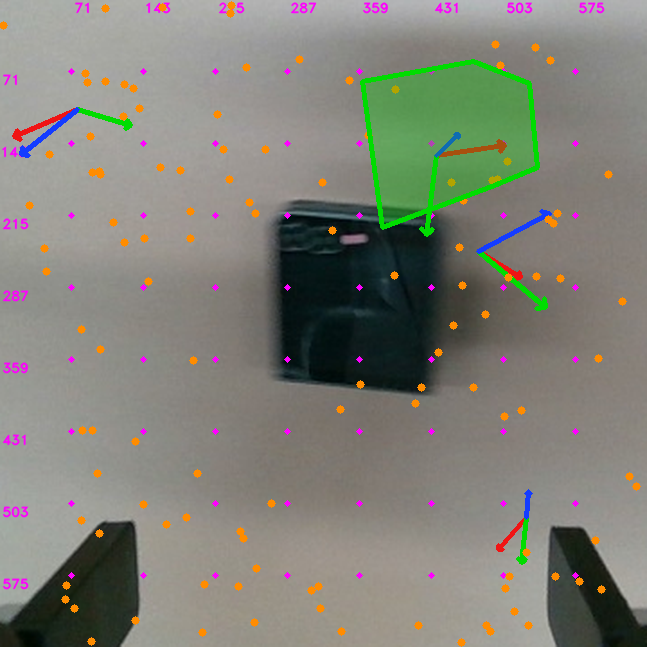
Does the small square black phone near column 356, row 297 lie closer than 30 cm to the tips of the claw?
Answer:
Yes.
